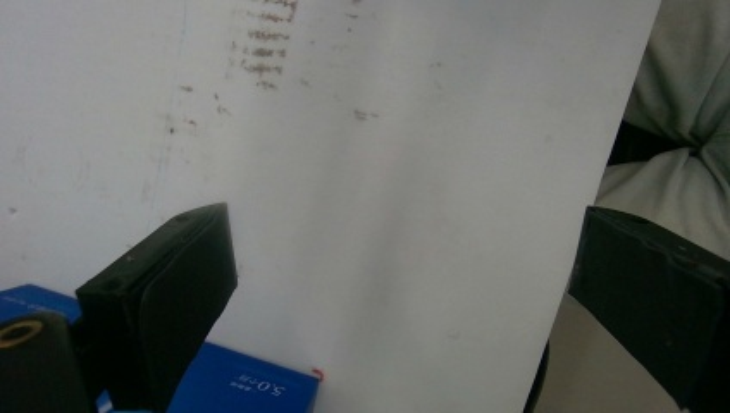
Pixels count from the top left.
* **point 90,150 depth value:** 28 cm
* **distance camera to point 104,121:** 27 cm
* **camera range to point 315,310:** 27 cm
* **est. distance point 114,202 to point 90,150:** 4 cm
